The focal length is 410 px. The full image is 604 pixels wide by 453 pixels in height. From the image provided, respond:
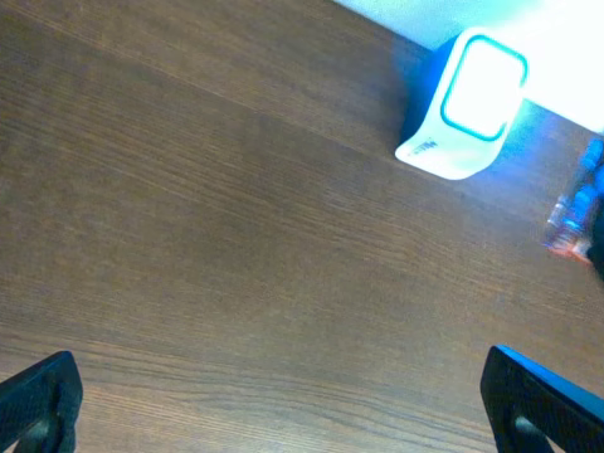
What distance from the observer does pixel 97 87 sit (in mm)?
353

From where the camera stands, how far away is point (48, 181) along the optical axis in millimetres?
332

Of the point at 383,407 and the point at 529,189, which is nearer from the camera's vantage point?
the point at 383,407

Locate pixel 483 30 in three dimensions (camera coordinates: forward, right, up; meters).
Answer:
(0.384, 0.168, 0.182)

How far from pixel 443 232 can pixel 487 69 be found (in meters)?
0.17

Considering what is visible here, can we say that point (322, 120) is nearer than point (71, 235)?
No

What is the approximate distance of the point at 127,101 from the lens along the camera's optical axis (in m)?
0.36

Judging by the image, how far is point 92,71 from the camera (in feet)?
1.16

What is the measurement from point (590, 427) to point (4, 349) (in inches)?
14.86

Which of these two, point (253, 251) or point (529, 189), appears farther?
point (529, 189)

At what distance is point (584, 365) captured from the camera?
50.9cm

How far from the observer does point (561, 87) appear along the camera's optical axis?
48.9 cm

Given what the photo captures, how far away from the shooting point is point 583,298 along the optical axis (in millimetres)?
520

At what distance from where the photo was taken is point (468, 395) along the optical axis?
44.9cm

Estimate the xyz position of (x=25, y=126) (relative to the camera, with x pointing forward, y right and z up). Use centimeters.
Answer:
(33.0, -23.2, 8.4)

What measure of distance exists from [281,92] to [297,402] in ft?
0.99

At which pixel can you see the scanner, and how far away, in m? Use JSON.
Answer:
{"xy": [462, 107], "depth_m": 0.395}

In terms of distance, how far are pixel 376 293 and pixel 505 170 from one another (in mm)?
228
